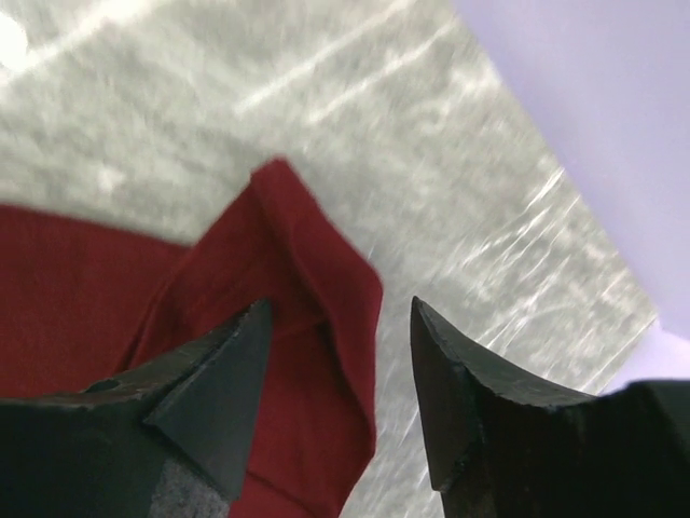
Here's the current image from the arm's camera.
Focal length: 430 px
1. From this vantage point, how far off is point x=527, y=431? No need to be exact. Tell me briefly.
About 5 cm.
2. Depth to point x=38, y=166, please. No need to be exact. Tell me briefly.
It's about 13 cm away.
3. How much further from the camera does point x=512, y=25 appear to be than point x=49, y=148? No need to be exact. Tell me briefly.
That's about 4 cm.
4. Can you measure point x=49, y=148 to point x=477, y=428? No need to be exact. Tell me briefly.
Best guess: 14 cm.
5. Which is the closer of the two, point x=477, y=428 or point x=110, y=39? Tell me briefly.
That would be point x=477, y=428.
6. What's the distance to point x=246, y=218 from the camera position? No need to be exact. Tell me briefly.
I'd say 15 cm.
